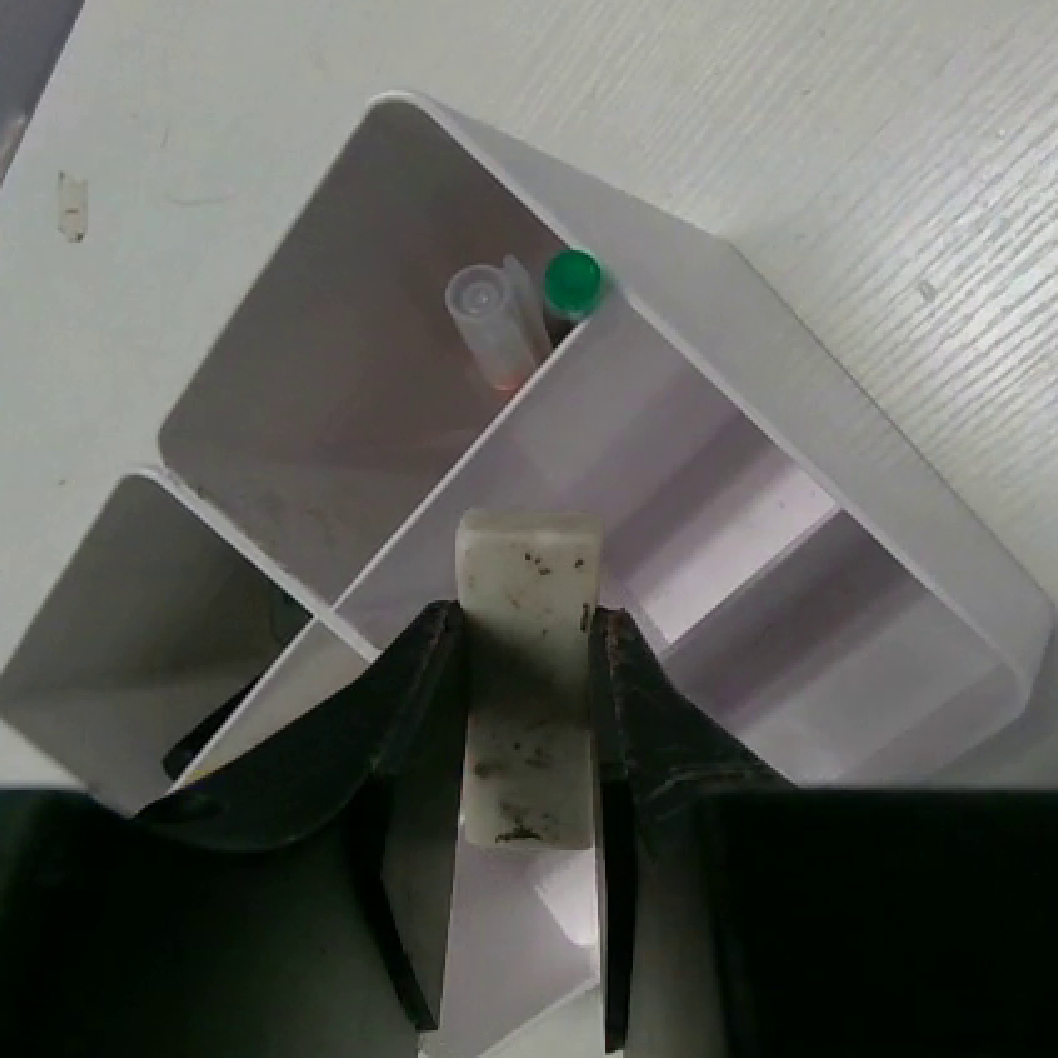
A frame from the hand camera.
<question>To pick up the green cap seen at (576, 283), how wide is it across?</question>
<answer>about 11 millimeters</answer>
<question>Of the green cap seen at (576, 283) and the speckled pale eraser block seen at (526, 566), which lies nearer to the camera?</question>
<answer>the speckled pale eraser block</answer>
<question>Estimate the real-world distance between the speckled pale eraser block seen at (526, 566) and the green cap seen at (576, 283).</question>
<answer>about 53 millimeters</answer>
